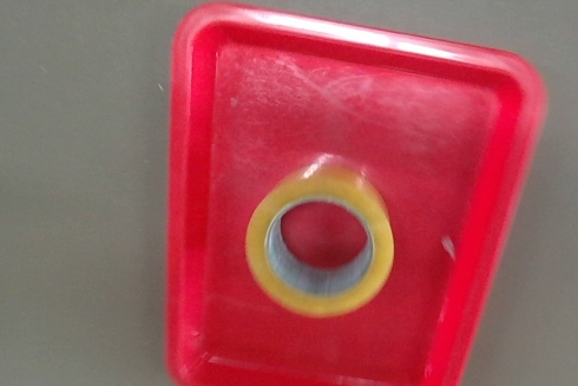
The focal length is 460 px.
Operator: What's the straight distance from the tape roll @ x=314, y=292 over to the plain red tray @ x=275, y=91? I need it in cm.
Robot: 16.0 cm.
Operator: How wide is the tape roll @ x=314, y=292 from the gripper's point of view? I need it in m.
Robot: 0.110 m.
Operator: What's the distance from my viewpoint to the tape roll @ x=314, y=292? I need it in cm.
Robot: 36.7 cm.
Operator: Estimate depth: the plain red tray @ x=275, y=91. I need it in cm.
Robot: 35.3 cm.
